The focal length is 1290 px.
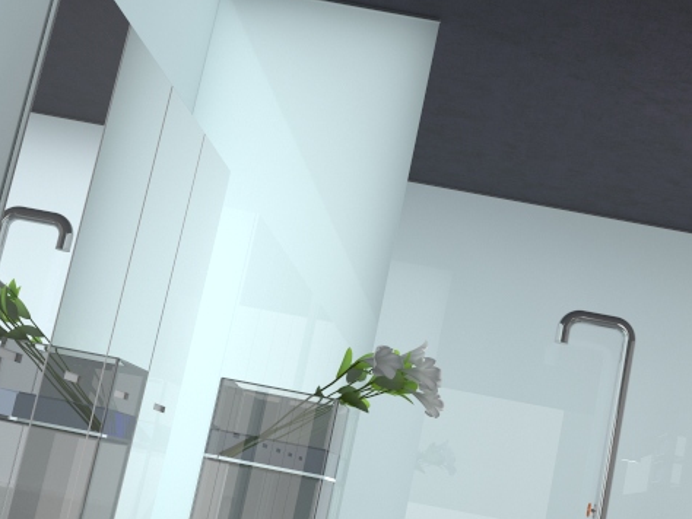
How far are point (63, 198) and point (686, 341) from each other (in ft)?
24.1

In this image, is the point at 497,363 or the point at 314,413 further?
the point at 497,363

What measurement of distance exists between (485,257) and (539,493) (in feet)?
6.70

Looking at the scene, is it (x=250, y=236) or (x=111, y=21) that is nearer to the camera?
(x=111, y=21)

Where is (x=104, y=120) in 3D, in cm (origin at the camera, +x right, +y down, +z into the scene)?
(-86, -50, 475)

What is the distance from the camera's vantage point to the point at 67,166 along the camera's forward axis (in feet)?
14.7

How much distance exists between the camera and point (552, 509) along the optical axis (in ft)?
34.6

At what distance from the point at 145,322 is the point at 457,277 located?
5.53 m

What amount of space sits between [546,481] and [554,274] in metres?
1.75

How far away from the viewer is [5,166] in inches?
159

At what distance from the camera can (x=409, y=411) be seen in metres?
10.8

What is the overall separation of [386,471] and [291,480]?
15.2ft

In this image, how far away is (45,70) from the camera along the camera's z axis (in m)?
4.12

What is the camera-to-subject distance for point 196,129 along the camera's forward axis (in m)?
6.00

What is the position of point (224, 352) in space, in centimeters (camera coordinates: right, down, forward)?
(-66, 50, 714)

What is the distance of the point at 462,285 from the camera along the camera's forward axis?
11.0 meters

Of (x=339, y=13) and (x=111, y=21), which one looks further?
(x=339, y=13)

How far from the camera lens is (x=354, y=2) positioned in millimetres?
7450

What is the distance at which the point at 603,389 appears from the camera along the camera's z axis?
35.1 ft

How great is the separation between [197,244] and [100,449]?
134 centimetres

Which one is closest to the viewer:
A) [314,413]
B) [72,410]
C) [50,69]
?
[50,69]

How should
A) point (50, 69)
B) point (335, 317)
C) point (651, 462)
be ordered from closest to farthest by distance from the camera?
1. point (50, 69)
2. point (335, 317)
3. point (651, 462)

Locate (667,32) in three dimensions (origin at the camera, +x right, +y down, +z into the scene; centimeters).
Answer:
(173, -123, 686)
